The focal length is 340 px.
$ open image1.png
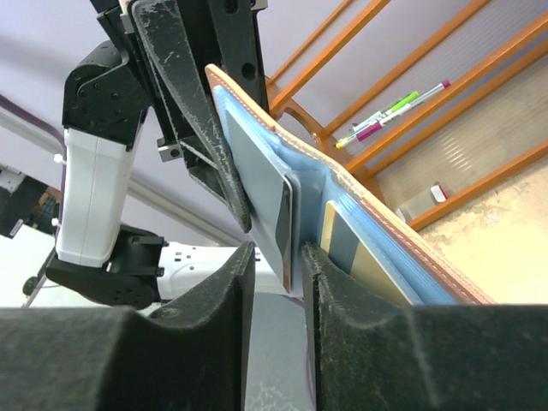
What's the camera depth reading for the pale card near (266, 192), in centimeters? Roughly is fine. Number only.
15
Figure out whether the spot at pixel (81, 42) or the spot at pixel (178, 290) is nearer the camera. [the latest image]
spot at pixel (178, 290)
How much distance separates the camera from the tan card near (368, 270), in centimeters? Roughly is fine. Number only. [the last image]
12
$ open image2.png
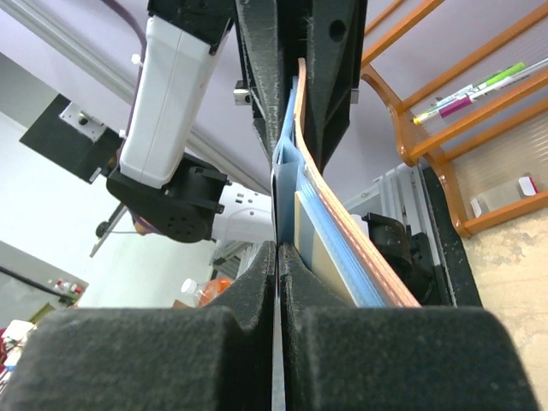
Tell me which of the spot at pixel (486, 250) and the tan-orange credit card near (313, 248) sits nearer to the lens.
tan-orange credit card near (313, 248)
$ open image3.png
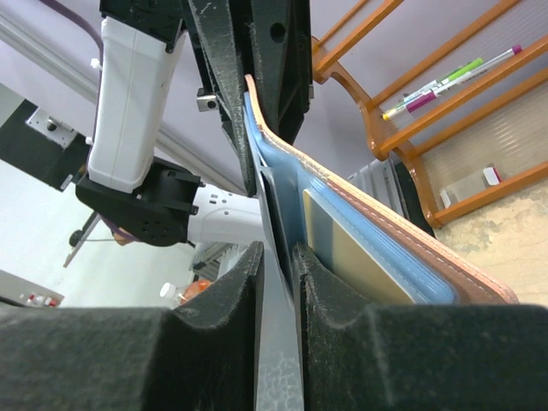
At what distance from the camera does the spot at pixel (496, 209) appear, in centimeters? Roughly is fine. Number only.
47
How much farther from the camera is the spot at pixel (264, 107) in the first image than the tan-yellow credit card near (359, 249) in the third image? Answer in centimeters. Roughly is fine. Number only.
11
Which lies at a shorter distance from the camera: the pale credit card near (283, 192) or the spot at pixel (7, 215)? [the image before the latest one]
pale credit card near (283, 192)
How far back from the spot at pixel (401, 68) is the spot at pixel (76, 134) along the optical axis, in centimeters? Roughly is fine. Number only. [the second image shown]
49
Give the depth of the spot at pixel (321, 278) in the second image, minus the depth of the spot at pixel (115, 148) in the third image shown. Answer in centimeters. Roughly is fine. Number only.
-23
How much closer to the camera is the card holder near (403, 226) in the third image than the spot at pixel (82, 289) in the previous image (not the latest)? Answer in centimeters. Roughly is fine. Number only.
227
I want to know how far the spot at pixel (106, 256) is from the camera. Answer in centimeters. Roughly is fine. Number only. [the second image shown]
249
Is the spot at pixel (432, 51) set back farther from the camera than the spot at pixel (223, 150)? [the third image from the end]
yep
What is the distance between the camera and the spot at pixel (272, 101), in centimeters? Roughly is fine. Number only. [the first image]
47
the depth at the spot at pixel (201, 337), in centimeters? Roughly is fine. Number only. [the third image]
5
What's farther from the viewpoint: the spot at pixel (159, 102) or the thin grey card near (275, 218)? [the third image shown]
spot at pixel (159, 102)
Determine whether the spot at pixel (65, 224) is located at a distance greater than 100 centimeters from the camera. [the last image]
yep
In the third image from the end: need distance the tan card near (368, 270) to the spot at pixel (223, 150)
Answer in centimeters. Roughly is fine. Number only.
9
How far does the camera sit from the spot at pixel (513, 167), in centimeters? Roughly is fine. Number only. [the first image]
45
